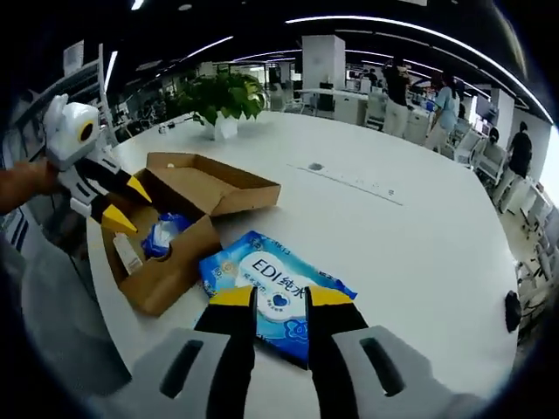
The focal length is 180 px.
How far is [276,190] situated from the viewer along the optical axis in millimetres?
327

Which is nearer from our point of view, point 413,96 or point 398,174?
point 398,174

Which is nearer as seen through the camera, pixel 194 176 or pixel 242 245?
pixel 242 245

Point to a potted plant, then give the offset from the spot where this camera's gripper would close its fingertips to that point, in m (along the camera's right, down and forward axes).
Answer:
(220, 98), offset (-0.229, -0.449, 0.434)

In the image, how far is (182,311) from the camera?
199 millimetres

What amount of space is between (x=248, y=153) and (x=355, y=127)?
57.9 centimetres

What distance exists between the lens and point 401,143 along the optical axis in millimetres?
672

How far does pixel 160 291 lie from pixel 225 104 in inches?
24.70

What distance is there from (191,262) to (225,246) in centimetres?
8.1

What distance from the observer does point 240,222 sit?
335 millimetres

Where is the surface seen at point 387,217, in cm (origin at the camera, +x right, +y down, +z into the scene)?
(21.6, 2.3, 32.8)

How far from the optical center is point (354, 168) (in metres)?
0.48

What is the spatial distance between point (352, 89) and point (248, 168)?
5.40 meters

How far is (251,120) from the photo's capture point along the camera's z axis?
0.92 meters

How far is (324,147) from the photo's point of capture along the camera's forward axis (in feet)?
1.96

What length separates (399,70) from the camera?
59.09 inches

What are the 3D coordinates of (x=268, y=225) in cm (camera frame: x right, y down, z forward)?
(-2.1, 3.4, 32.6)

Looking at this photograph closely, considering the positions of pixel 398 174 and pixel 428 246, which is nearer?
pixel 428 246
